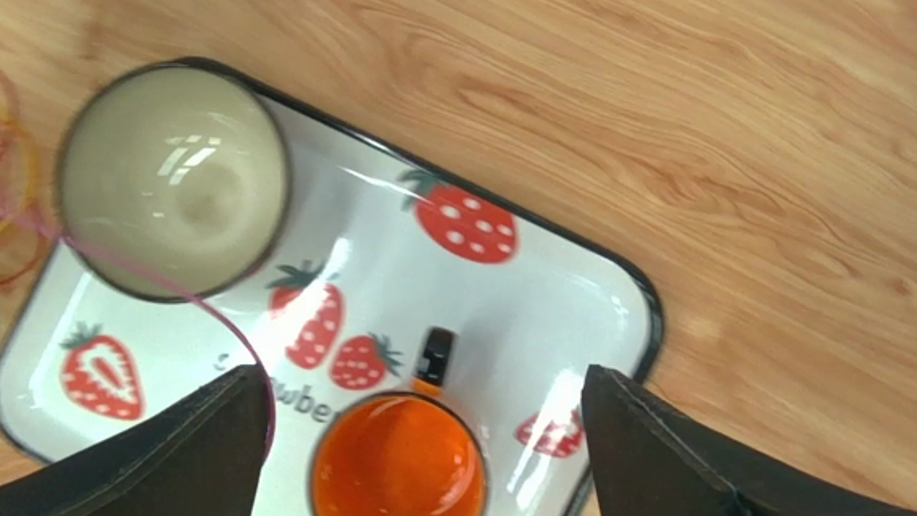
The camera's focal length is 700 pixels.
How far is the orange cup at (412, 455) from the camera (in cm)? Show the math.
True size ≈ 8.2 cm
Endpoints: (312, 479), (475, 440)
Size in the image = sqrt((475 - 312)^2 + (479 - 440)^2) = 168 px
Depth = focal length * true size / size in the image = 700 * 8.2 / 168 = 34.2 cm
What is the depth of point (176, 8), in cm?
44.7
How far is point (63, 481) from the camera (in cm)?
8.5
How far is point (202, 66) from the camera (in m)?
0.370
